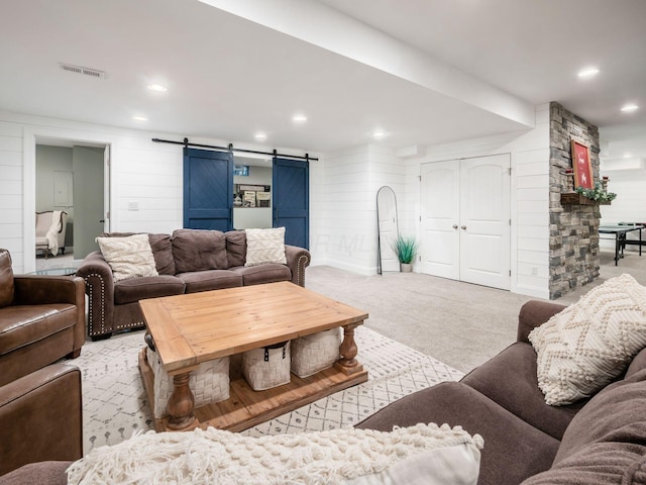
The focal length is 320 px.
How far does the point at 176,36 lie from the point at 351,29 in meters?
1.29

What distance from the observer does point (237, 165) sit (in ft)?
24.4

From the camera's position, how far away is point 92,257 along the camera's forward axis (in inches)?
126

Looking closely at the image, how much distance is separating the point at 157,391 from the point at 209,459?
156cm

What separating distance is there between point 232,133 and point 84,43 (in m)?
2.78

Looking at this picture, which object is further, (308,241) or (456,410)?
(308,241)

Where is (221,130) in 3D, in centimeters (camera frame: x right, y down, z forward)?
(-157, -173, 493)

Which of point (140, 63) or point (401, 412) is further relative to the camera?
point (140, 63)

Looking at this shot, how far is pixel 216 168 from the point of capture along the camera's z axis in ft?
18.0

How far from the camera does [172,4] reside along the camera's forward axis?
1893 mm

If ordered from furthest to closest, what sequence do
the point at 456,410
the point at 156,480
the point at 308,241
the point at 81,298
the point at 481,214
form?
the point at 308,241 → the point at 481,214 → the point at 81,298 → the point at 456,410 → the point at 156,480

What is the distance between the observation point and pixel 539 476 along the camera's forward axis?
460mm

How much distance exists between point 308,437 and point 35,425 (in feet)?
3.57

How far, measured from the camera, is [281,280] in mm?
3936

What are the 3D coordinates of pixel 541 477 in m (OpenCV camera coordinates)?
(0.31, 0.33, 0.45)

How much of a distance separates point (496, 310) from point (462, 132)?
263 cm

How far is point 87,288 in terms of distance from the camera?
2764mm

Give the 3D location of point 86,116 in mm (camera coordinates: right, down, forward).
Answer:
(-3107, -1649, 4180)

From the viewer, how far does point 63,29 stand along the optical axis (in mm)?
2201

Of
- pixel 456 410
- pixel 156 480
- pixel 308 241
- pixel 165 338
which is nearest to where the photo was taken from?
pixel 156 480

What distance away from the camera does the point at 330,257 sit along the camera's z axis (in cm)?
673

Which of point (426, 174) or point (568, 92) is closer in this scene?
point (568, 92)

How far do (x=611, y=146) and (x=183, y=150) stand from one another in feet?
28.7
